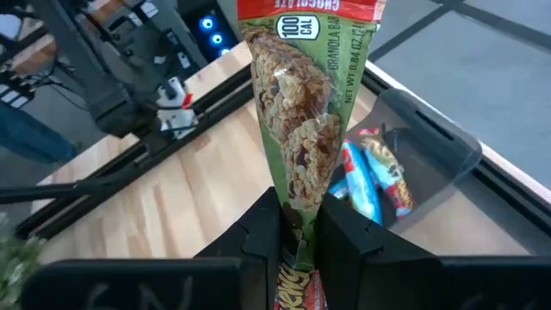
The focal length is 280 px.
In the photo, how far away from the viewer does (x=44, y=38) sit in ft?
3.986

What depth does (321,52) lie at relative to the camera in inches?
3.08

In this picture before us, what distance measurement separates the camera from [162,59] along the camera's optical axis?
1.963 meters

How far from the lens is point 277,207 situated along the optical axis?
0.086 meters

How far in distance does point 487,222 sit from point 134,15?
3.181 meters

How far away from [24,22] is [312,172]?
1884 mm

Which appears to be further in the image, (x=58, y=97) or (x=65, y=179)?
(x=58, y=97)

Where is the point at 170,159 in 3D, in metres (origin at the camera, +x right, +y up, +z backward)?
(-0.201, -0.015, -0.552)

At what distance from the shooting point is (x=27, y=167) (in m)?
2.305

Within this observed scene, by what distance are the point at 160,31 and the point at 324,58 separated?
8.190 feet

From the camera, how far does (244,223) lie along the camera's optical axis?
74 mm

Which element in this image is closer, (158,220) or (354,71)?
(354,71)

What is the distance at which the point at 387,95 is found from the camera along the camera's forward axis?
35.6 cm

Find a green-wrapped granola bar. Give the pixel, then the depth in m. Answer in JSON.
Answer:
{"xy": [301, 112], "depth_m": 0.078}

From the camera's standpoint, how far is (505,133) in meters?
1.152

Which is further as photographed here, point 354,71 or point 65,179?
point 65,179

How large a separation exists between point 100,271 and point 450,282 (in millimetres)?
44

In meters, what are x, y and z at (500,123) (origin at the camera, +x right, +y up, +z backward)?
(0.968, 0.122, -1.179)
